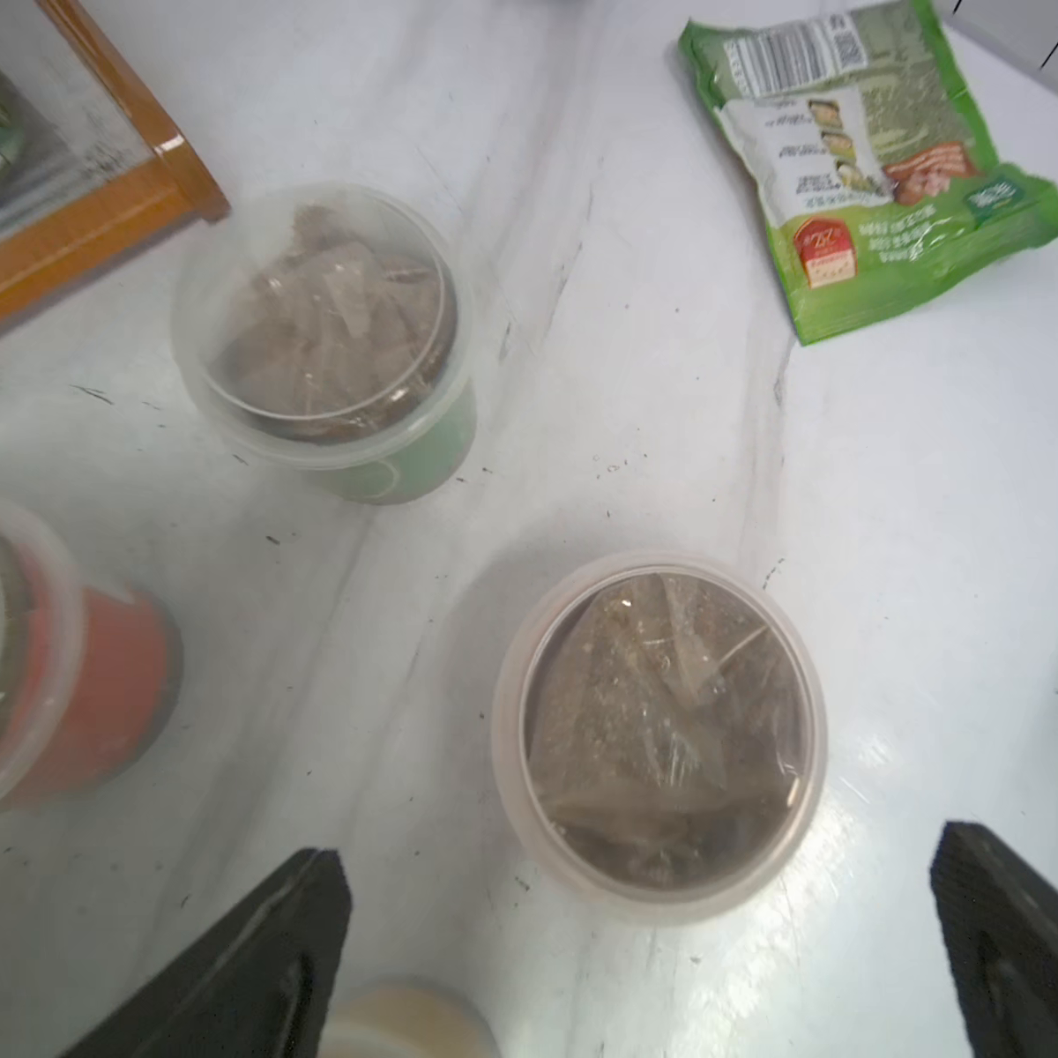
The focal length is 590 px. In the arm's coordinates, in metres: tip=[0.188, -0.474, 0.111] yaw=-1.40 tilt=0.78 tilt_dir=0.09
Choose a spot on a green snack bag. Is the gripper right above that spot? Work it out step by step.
Green snack bag: pixel (875, 166)
Going straight down, the gripper lands at: (587, 840)
Gap right in the picture: about 0.115 m
Gap up in the picture: about 0.216 m
Picture right, in the arm's axes = (cos(yaw), sin(yaw)) = (cos(-1.40), sin(-1.40)) = (0.170, -0.985)
Picture up, in the arm's axes = (-sin(yaw), cos(yaw)) = (0.985, 0.170)
Move = gap right * picture right + gap up * picture up = 0.115 * (0.170, -0.985) + 0.216 * (0.985, 0.170) = (0.232, -0.077) m
Goal = tip + move = (0.188, -0.474) + (0.232, -0.077) = (0.420, -0.551) m
Length of the move = sqrt(0.232^2 + (-0.077)^2) = 0.244 m
Lined up (within 0.02 m)? 0.244 >= 0.02, so no
